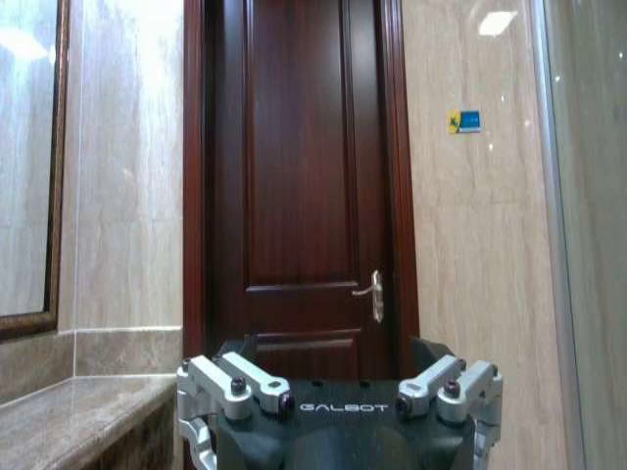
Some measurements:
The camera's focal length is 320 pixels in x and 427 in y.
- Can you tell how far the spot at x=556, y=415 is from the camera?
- around 111.8 centimetres
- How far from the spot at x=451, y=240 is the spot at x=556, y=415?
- around 58.2 centimetres
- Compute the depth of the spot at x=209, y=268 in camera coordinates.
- around 117.0 centimetres
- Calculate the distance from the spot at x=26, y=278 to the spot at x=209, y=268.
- around 59.5 centimetres
